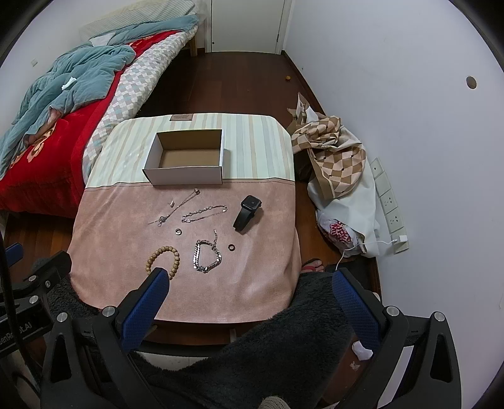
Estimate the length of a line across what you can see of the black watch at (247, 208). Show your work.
Real size ~ 7.7 cm
Edges: (233, 227), (256, 197)
Apparent size = sqrt((256 - 233)**2 + (227 - 197)**2) = 38 px
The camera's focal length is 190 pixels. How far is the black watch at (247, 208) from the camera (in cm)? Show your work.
Distance from the camera = focal length * real size / apparent size = 190 * 7.7 / 38 = 38.5 cm
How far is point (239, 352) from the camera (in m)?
0.268
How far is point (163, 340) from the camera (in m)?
0.646
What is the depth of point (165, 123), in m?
0.530
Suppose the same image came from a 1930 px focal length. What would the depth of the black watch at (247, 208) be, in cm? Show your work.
Distance from the camera = focal length * real size / apparent size = 1930 * 7.7 / 38 = 391.1 cm
